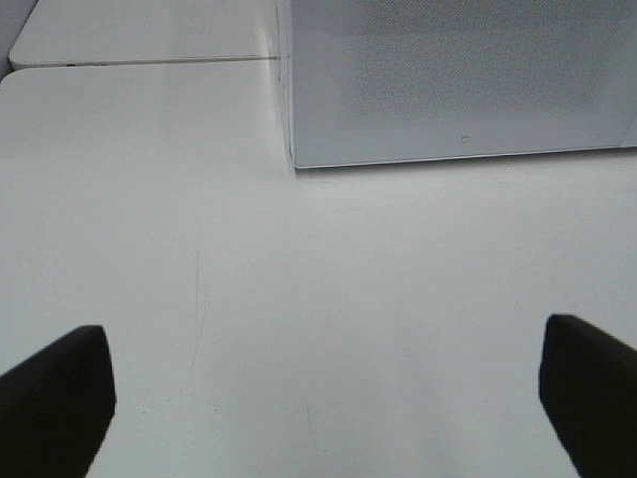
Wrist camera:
Which is nearer to us in this shot, the surface at column 226, row 327 or the surface at column 619, row 149?
A) the surface at column 226, row 327 B) the surface at column 619, row 149
-> A
camera distance: the surface at column 282, row 471 less than the surface at column 563, row 351?
A) Yes B) No
-> B
Estimate the real-world distance between the surface at column 619, row 149 and the surface at column 476, row 269.
A) 23.4 cm B) 39.9 cm
-> A
Estimate depth: the surface at column 249, row 218.
A) 247.7 cm B) 143.4 cm C) 48.1 cm D) 83.0 cm
-> C
How far away does the surface at column 583, row 420 sit from the point where this was shot?
A) 6.2 cm B) 3.6 cm C) 10.6 cm
-> C
Distance of the surface at column 476, row 269 from the lens?
A) 44.4 cm B) 23.2 cm
-> A
